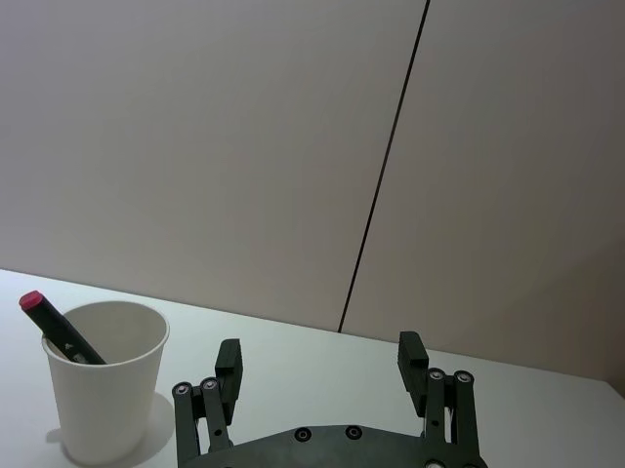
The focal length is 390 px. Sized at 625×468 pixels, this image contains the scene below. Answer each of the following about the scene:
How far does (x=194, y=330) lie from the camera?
50.6cm

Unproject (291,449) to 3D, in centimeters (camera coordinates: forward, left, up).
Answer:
(9.8, 0.5, -5.6)

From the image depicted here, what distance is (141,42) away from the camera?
44.1cm

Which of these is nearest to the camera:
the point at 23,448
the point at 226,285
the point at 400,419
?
the point at 23,448

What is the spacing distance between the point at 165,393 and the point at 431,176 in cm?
39.4

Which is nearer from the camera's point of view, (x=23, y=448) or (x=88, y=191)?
(x=23, y=448)

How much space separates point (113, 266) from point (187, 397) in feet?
1.535

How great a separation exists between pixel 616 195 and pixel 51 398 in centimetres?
67.5

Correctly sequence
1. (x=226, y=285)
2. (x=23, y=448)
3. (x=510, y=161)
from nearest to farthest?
(x=23, y=448), (x=510, y=161), (x=226, y=285)

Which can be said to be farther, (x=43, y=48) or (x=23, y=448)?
(x=43, y=48)

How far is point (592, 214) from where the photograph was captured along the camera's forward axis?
489 millimetres

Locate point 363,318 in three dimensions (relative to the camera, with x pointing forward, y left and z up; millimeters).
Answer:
(557, -78, -122)

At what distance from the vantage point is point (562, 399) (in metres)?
0.521

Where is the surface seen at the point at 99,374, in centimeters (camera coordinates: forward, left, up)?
(26.6, 14.7, -9.8)

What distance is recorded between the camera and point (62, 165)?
0.493 meters

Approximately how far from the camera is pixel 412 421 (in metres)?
0.432

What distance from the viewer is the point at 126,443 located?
312 mm

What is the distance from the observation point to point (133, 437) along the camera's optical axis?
12.43 inches

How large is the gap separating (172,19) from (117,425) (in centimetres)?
41.6

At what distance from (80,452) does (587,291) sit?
61.6 cm

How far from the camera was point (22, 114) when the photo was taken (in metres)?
0.470

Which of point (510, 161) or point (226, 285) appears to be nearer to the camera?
point (510, 161)

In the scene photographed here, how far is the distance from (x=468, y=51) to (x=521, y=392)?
44.5cm
